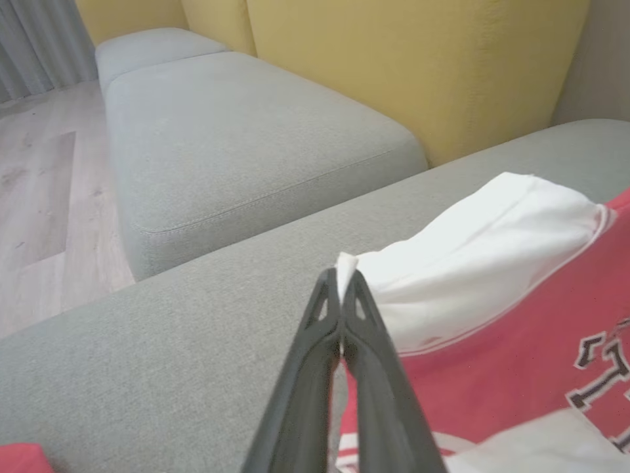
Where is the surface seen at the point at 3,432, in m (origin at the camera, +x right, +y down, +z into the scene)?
(-0.227, 0.142, 0.229)

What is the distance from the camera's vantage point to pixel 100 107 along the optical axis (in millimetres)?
2189

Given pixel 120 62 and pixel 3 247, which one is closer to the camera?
pixel 3 247

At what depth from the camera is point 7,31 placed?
2.483 meters

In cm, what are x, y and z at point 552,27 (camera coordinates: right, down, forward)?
(41.3, -36.5, 52.4)

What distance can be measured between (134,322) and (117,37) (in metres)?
2.589

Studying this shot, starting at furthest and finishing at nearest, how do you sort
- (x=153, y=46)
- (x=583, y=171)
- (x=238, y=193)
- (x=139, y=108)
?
(x=153, y=46), (x=139, y=108), (x=238, y=193), (x=583, y=171)

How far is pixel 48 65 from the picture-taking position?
2703 millimetres

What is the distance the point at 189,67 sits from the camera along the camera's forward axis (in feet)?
3.591

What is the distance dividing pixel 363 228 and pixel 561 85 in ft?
2.049

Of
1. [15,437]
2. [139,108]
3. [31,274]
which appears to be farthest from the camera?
[31,274]

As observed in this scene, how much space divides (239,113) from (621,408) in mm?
713

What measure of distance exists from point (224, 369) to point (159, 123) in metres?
0.643

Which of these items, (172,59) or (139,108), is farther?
(172,59)

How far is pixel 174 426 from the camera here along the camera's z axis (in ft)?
0.697

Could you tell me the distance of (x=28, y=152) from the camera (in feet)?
5.623

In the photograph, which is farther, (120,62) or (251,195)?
(120,62)

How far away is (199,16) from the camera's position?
187.4 centimetres

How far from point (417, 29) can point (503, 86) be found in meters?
0.190

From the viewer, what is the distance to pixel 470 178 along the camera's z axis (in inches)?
15.96

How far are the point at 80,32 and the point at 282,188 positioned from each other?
10.724 feet

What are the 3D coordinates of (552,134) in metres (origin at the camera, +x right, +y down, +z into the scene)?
(0.393, -0.171, 0.502)

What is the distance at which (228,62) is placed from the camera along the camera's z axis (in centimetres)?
112.2
